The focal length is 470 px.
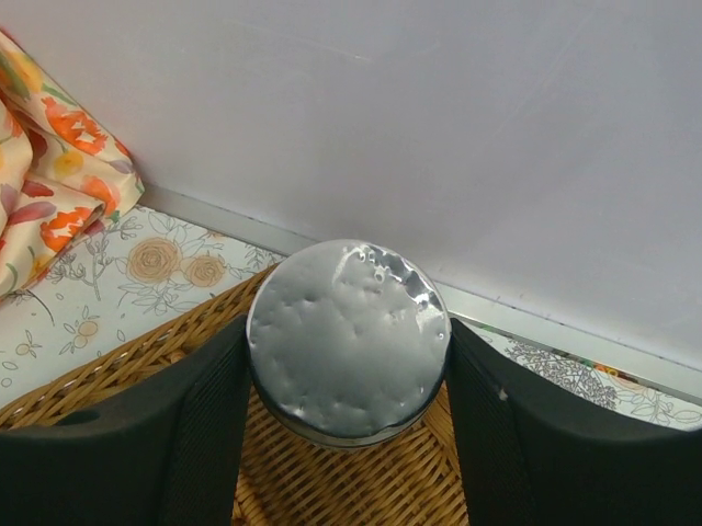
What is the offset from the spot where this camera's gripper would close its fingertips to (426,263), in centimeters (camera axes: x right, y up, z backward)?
(5.6, 2.0, -20.5)

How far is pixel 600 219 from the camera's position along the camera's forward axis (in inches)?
9.79

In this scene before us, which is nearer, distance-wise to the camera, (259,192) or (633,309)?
(633,309)

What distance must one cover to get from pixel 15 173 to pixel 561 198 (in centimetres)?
35.6

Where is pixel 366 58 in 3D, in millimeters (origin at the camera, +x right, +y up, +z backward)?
(7, 94, -218)

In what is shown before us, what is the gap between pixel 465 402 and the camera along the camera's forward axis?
0.119 m

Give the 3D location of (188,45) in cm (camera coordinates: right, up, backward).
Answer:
(-8.7, 11.6, -25.2)

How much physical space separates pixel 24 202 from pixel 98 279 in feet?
0.232

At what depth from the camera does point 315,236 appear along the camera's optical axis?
1.235ft

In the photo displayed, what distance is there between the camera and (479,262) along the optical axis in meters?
0.326

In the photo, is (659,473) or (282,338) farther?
(282,338)

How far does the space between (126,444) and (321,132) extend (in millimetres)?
232

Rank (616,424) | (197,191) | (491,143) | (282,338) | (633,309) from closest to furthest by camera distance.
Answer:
(616,424) → (282,338) → (491,143) → (633,309) → (197,191)

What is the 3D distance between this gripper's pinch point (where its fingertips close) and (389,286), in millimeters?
26

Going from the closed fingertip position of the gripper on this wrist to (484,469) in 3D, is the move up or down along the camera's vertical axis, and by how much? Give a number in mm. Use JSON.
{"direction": "down", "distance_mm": 25}

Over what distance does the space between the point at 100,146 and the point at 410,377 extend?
0.330m

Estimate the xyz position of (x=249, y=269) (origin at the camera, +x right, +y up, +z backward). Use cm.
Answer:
(-7.5, -0.5, -35.3)

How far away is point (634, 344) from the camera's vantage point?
1.107 feet

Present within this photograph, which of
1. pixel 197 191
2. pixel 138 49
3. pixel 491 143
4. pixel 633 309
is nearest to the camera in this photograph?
pixel 491 143

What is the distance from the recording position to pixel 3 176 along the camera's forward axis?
32.5cm

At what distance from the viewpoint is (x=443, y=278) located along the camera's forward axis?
0.358 metres

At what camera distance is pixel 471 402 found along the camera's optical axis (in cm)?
11.4

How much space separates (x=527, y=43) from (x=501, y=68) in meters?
0.015

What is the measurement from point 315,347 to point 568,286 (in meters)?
0.243

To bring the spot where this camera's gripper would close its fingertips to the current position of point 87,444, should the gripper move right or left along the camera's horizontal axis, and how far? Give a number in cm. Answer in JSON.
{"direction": "left", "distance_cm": 3.1}

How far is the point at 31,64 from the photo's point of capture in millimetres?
308
